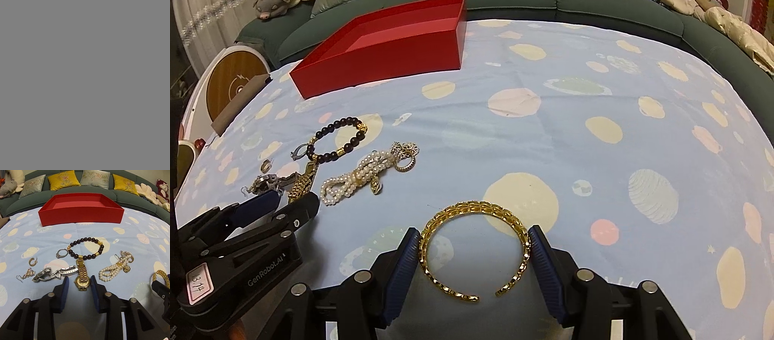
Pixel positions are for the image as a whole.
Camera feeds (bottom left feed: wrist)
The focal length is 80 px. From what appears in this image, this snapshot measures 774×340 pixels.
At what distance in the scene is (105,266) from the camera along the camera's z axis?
139mm

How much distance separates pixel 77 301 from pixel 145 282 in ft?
0.402

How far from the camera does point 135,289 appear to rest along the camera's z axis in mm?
113

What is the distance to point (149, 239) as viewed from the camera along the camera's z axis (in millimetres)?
201

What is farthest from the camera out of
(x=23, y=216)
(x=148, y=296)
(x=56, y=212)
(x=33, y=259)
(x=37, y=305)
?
(x=23, y=216)

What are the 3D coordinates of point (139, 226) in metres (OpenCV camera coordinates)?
(0.191, -0.100, 0.240)

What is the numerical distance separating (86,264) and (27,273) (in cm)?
10.6

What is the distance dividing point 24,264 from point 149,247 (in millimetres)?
296

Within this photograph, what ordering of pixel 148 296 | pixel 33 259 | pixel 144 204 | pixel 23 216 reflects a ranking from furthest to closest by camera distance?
1. pixel 144 204
2. pixel 23 216
3. pixel 33 259
4. pixel 148 296

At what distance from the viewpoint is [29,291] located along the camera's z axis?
0.338 ft

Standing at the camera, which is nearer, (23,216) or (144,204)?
(23,216)

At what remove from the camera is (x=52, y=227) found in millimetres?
209

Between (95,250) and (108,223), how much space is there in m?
0.119

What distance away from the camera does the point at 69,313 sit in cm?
9.0

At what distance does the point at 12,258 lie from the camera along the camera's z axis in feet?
0.457

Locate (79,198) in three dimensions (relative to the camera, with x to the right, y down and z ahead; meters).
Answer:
(-0.022, -0.279, 0.351)

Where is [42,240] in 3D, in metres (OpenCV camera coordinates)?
(-0.098, -0.033, 0.176)

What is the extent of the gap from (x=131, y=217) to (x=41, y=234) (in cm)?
33.0

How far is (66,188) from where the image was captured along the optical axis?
776mm

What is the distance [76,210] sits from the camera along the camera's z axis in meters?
0.190

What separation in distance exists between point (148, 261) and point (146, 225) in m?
0.203

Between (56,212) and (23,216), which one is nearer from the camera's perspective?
(56,212)
